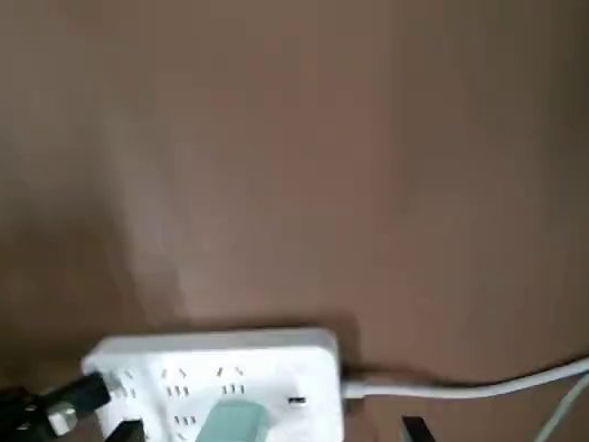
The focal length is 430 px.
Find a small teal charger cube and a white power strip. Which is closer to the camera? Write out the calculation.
Small teal charger cube: at (234, 433), depth ≈ 27.4 cm
White power strip: at (169, 379), depth ≈ 30.4 cm
Comparison: 27.4 < 30.4
Closer to the camera: small teal charger cube
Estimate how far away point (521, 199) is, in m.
0.267
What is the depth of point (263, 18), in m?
0.246
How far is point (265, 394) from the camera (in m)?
0.300
